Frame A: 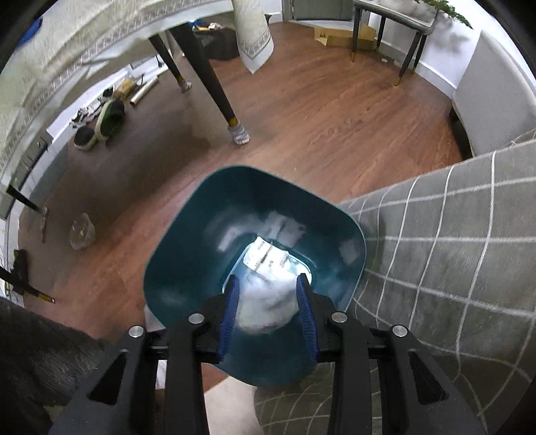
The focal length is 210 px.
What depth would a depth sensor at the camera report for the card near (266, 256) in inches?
About 18.9 inches.
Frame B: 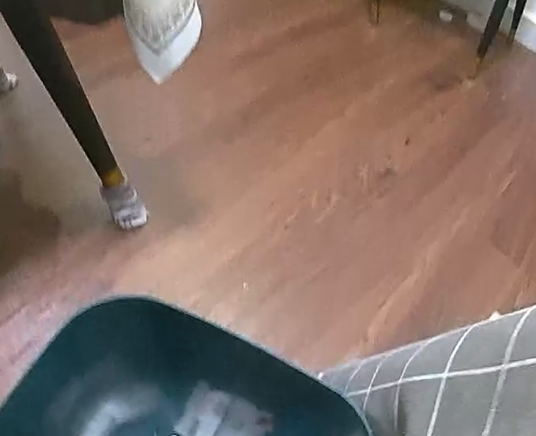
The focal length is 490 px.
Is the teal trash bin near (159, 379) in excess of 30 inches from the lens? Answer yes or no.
No.
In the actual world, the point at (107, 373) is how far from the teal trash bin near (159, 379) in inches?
About 2.5 inches.
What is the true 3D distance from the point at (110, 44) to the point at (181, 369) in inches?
About 36.9 inches.
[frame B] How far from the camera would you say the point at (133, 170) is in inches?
About 31.1 inches.
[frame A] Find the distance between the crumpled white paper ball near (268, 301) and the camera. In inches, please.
About 17.1 inches.
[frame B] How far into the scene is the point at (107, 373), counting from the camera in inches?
About 14.4 inches.
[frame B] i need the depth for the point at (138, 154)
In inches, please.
About 32.1 inches.
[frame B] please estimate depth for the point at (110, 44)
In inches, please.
About 42.6 inches.
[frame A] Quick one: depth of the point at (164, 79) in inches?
About 34.7 inches.
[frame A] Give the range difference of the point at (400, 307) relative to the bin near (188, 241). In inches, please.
About -6.9 inches.
